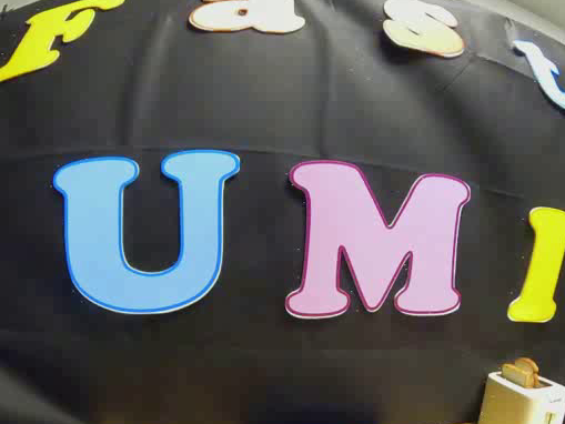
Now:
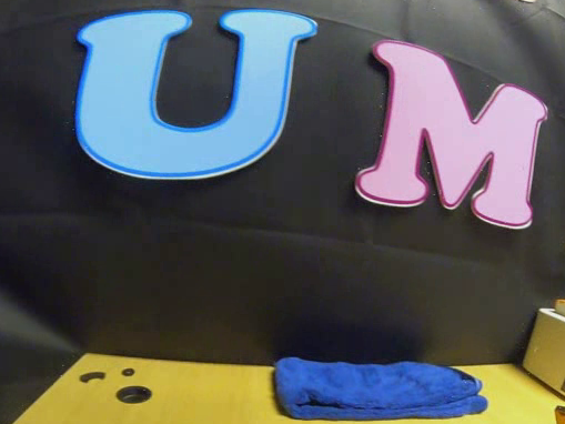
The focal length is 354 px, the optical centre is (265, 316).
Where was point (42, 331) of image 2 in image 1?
[61, 414]
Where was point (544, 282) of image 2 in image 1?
[488, 350]
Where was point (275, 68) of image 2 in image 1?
[210, 212]
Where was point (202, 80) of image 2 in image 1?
[157, 228]
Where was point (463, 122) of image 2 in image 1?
[378, 229]
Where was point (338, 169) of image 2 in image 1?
[272, 291]
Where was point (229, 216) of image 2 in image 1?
[192, 335]
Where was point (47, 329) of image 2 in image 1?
[64, 413]
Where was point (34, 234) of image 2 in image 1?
[50, 347]
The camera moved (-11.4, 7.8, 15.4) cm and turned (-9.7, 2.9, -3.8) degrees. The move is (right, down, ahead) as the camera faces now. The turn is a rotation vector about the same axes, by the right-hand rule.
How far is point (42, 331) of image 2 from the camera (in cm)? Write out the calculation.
Match in image 1: (61, 414)
Lens distortion: too large to triangulate
Depth by eye ≈ 53.7 cm
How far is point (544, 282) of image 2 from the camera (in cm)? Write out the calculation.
Match in image 1: (488, 350)
Lens distortion: too large to triangulate
Depth by eye ≈ 55.4 cm
